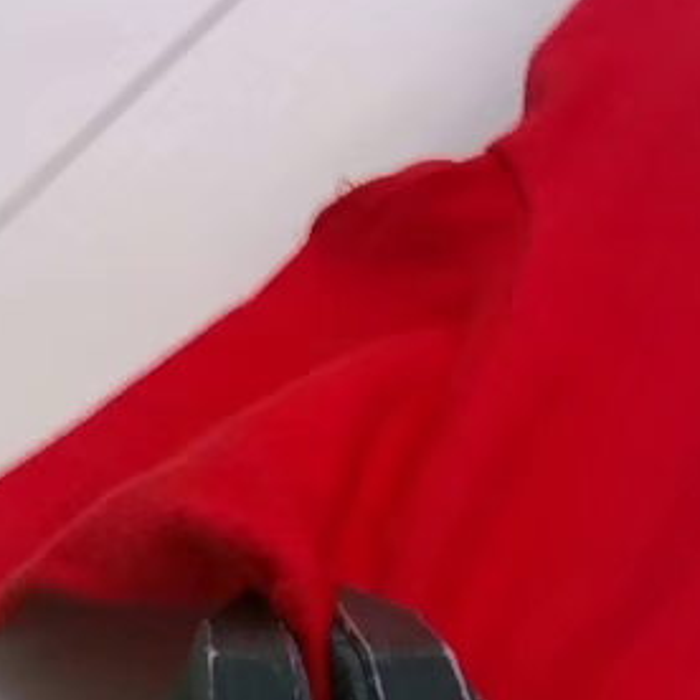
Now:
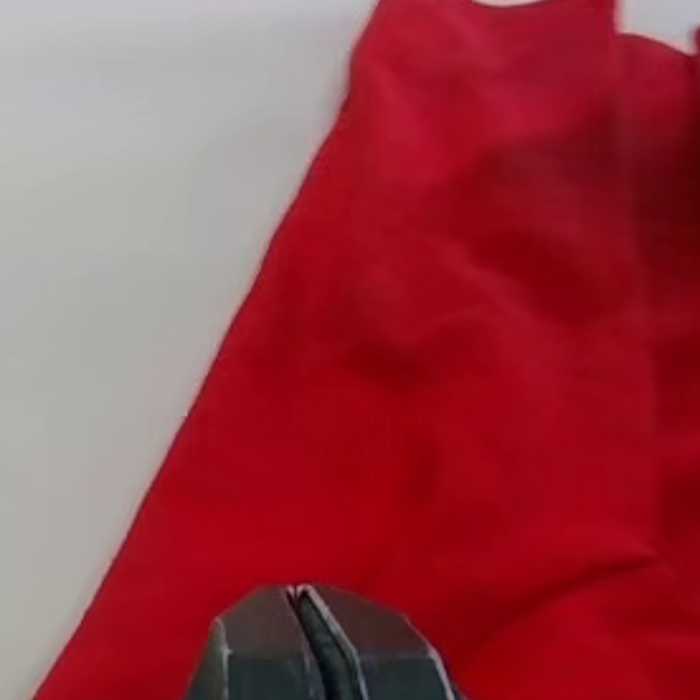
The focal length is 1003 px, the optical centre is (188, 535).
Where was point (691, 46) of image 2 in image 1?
out of view
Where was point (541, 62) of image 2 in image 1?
out of view
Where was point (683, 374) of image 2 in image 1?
out of view
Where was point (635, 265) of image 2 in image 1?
out of view
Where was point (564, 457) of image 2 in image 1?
out of view
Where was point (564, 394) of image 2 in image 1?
out of view
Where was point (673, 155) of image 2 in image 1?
out of view
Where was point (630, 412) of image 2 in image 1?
out of view
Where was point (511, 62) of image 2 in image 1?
out of view
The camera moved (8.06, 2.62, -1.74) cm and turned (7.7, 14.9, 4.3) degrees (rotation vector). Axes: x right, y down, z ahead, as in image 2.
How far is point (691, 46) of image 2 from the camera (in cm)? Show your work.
Same point in image 1: out of view, so can't triangulate
Depth by eye ≈ 29.3 cm
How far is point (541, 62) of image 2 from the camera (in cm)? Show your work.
Same point in image 1: out of view, so can't triangulate
Depth by eye ≈ 26.8 cm
